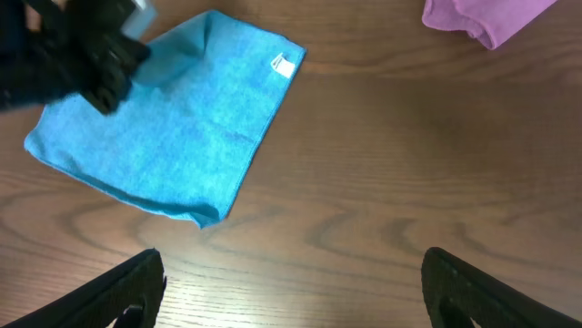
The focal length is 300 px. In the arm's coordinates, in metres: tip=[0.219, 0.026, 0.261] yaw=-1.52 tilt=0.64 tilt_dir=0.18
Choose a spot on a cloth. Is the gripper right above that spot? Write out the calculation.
Cloth: pixel (162, 154)
Where the gripper would land: (310, 236)
Gap right in the image ≈ -0.197 m
Gap up in the image ≈ 0.103 m
Image right, in the arm's axes = (cos(yaw), sin(yaw)) = (cos(-1.52), sin(-1.52)) = (0.051, -0.999)
Image up, in the arm's axes = (-sin(yaw), cos(yaw)) = (0.999, 0.051)
Move = gap right × image right + gap up × image up = -0.197 × (0.051, -0.999) + 0.103 × (0.999, 0.051) = (0.093, 0.202) m
Goal = tip + move = (0.219, 0.026) + (0.093, 0.202) = (0.312, 0.228) m
Distance to move = √(0.093² + 0.202²) = 0.222 m
Lined up (within 0.02 m)? 0.222 ≥ 0.02, so no
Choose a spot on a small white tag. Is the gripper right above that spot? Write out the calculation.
Small white tag: pixel (282, 65)
Where the gripper would land: (310, 236)
Gap right in the image ≈ -0.037 m
Gap up in the image ≈ 0.223 m
Image right, in the arm's axes = (cos(yaw), sin(yaw)) = (cos(-1.52), sin(-1.52)) = (0.051, -0.999)
Image up, in the arm's axes = (-sin(yaw), cos(yaw)) = (0.999, 0.051)
Move = gap right × image right + gap up × image up = -0.037 × (0.051, -0.999) + 0.223 × (0.999, 0.051) = (0.221, 0.048) m
Goal = tip + move = (0.219, 0.026) + (0.221, 0.048) = (0.440, 0.074) m
Distance to move = √(0.221² + 0.048²) = 0.226 m
Lined up (within 0.02 m)? 0.226 ≥ 0.02, so no
